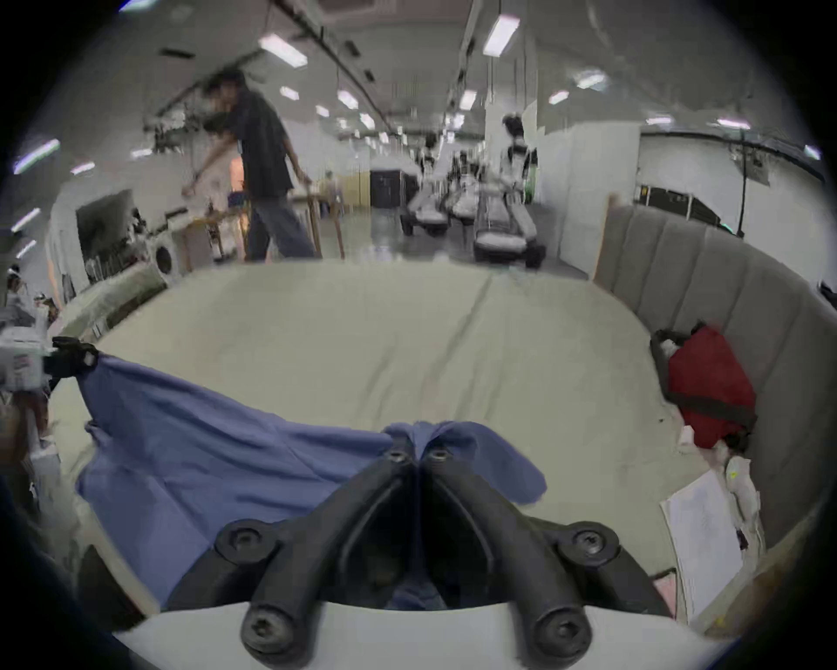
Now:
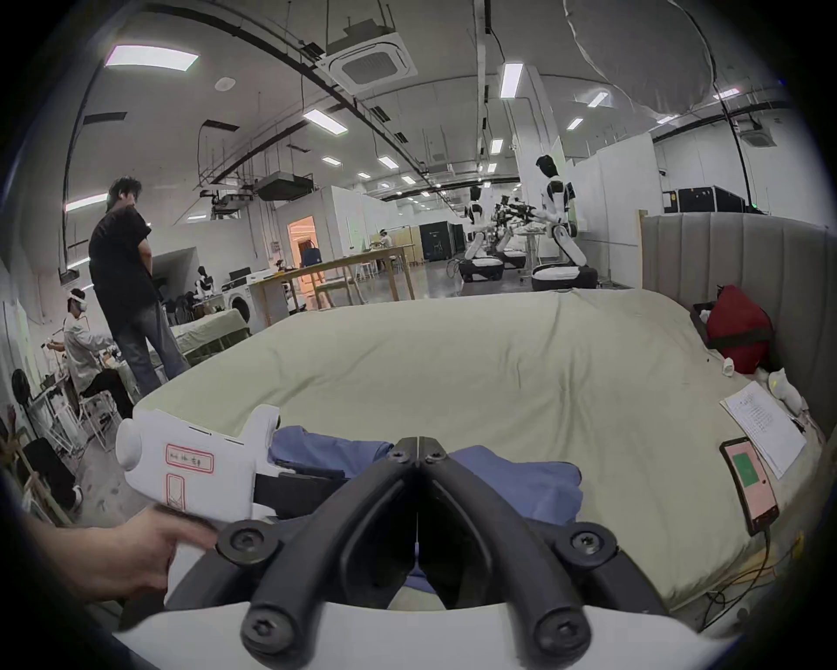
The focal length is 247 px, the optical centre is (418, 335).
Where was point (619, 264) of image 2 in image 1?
[572, 244]
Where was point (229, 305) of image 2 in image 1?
[152, 256]
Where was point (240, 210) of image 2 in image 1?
[184, 143]
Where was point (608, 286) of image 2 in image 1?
[554, 265]
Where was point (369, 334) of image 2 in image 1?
[244, 311]
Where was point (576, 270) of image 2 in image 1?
[523, 242]
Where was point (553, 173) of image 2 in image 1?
[519, 135]
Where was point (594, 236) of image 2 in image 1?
[550, 210]
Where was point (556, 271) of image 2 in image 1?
[502, 238]
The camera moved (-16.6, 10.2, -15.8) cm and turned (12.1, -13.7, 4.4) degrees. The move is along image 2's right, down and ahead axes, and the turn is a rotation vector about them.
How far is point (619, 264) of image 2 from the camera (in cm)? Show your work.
In image 1: (572, 244)
Lens distortion: too large to triangulate
Depth by eye ≈ 231.5 cm
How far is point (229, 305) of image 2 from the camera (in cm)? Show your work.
In image 1: (152, 256)
Lens distortion: too large to triangulate
Depth by eye ≈ 251.0 cm
